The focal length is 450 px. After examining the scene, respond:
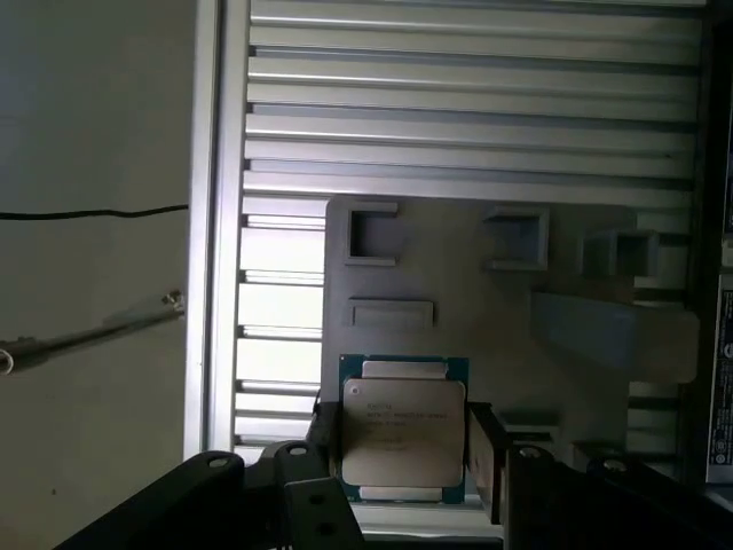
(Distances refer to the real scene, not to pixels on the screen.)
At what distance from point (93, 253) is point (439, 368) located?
4.077ft

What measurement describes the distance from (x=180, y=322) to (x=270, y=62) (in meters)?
0.987

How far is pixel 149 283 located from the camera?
1165 millimetres

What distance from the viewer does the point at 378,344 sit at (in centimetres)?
31.5

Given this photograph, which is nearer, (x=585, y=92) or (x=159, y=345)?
(x=585, y=92)

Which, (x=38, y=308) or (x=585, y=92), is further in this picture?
(x=38, y=308)

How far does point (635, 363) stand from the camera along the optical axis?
0.180 m

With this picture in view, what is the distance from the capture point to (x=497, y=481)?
0.394ft

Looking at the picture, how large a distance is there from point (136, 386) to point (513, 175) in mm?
1167

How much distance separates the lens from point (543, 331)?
0.946 ft

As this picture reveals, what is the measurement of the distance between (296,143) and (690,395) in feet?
1.073

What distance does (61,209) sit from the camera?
1157 millimetres

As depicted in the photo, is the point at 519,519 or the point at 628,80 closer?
the point at 519,519

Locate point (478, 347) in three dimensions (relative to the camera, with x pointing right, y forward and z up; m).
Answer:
(0.077, 0.317, -0.047)

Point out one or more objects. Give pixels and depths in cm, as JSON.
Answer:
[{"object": "cpu", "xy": [403, 431], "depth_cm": 15.6}]

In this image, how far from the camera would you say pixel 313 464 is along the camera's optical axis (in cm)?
10.9

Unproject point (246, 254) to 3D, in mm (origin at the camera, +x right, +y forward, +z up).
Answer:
(-86, 323, 18)

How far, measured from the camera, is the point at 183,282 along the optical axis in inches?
45.84
